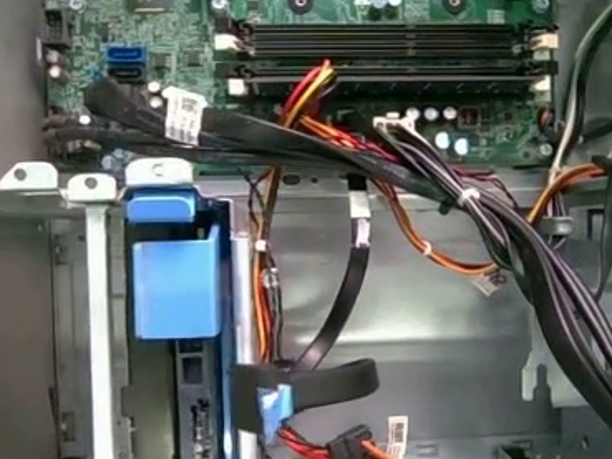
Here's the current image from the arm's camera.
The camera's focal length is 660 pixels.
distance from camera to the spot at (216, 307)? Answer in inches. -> ~7.0 inches
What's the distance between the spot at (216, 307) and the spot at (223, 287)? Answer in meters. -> ~0.010 meters
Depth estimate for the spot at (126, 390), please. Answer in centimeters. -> ~18.0 centimeters
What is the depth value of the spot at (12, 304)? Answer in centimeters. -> ~27.2 centimeters
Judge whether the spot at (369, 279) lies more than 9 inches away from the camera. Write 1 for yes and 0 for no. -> 1
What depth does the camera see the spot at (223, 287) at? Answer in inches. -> ~7.4 inches
